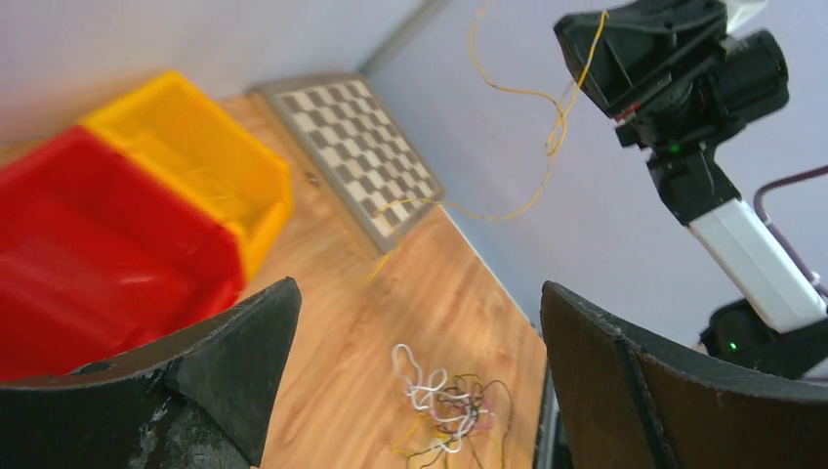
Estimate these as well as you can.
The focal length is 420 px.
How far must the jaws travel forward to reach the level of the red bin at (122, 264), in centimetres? around 12.8 centimetres
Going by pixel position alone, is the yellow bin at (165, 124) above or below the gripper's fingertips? above
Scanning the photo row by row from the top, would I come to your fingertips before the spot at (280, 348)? yes
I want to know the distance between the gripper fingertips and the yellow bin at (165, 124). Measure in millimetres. around 405 millimetres
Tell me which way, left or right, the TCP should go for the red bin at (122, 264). left
